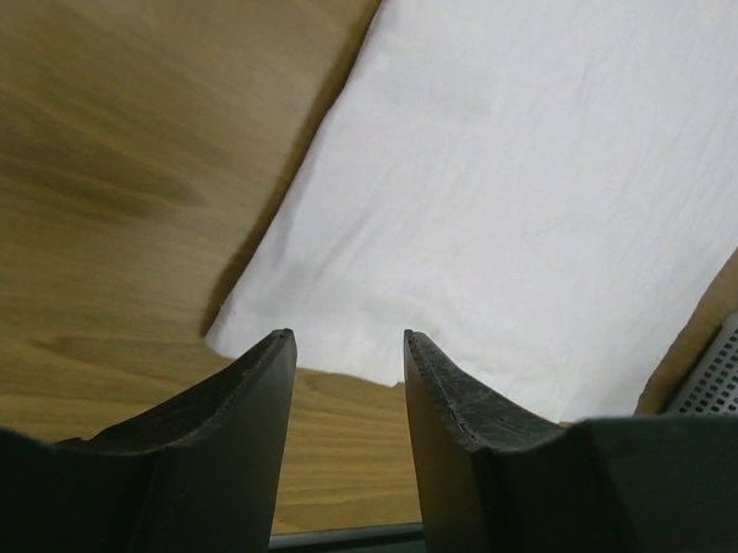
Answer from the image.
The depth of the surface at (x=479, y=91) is 233 millimeters.
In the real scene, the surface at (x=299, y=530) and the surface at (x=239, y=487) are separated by 256 millimeters, point to point.
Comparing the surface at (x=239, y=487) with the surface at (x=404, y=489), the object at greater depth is the surface at (x=404, y=489).
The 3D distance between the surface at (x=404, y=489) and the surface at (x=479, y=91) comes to 275 millimeters.
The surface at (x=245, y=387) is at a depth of 95 millimeters.
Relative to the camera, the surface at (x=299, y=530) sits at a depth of 304 millimeters.
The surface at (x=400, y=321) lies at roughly 270 millimeters from the camera.
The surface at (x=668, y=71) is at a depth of 308 millimeters.
